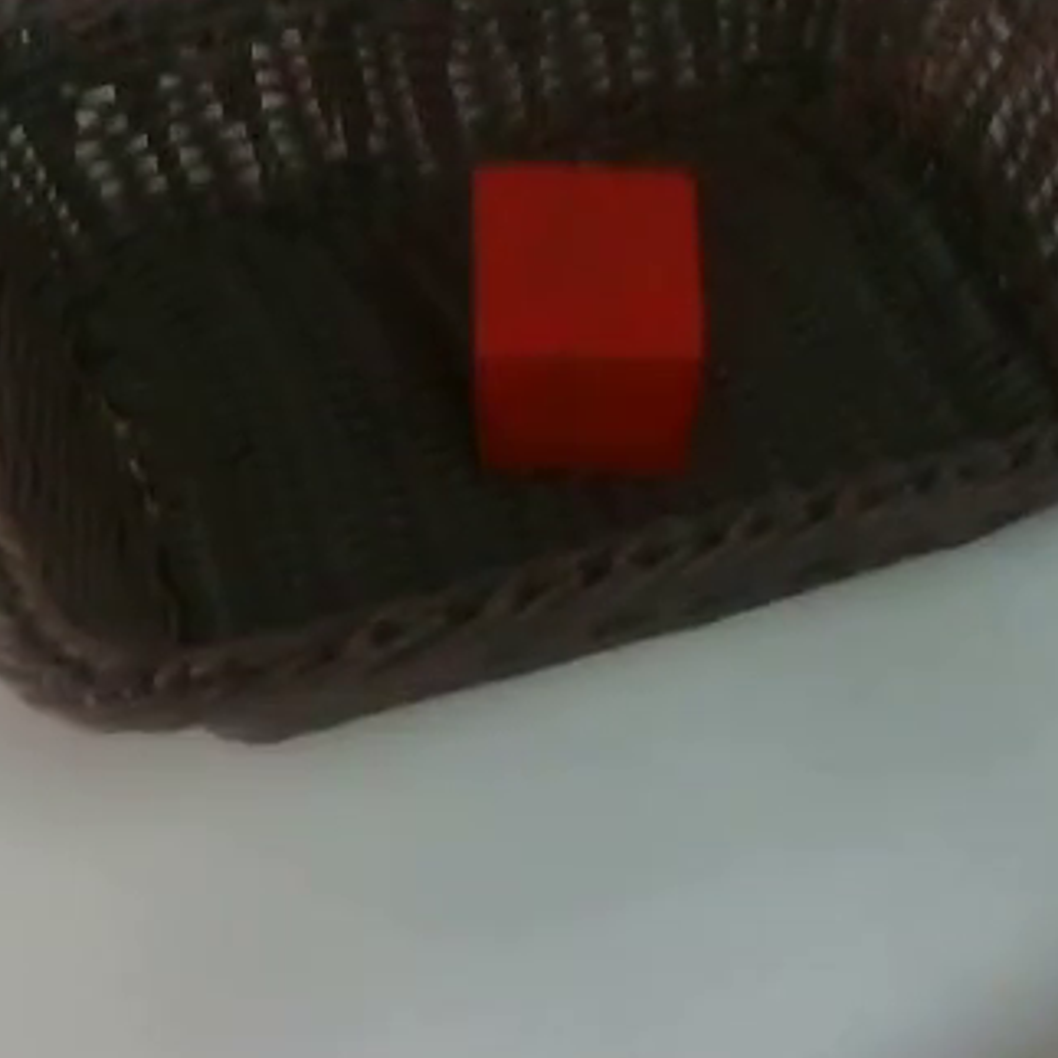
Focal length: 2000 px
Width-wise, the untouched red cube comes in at 4.8cm.
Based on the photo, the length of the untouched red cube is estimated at 6.8cm.
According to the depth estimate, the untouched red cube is 43.8cm from the camera.
